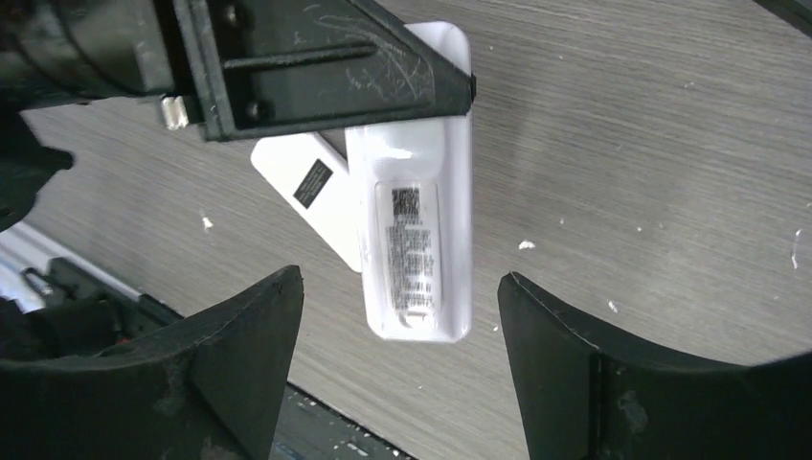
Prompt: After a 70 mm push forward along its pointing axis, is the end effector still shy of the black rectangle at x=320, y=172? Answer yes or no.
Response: Yes.

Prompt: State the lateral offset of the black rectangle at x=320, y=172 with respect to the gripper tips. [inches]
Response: 2.5 left

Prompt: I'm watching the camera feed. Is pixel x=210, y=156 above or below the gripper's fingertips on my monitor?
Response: Above.

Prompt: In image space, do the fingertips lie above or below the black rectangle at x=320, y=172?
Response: Below.

